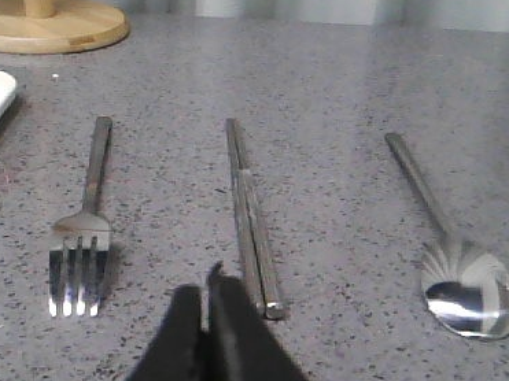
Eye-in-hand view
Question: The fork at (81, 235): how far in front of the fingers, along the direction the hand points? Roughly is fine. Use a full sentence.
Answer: Along where the gripper points, the separation between its tips and the fork at (81, 235) is 144 millimeters.

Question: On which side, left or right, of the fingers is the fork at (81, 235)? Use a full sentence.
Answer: To bring the tool in line with the fork at (81, 235), nudge it left.

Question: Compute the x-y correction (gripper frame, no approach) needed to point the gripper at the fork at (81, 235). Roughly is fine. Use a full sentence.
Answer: To line the gripper up with the fork at (81, 235) in its own frame, it should move 51 millimeters to the left and 58 millimeters down.

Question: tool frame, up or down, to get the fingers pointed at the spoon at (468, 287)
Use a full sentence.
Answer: For pointing at the spoon at (468, 287), the required vertical shift in the gripper's frame is down.

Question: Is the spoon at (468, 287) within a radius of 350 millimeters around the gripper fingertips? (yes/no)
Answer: yes

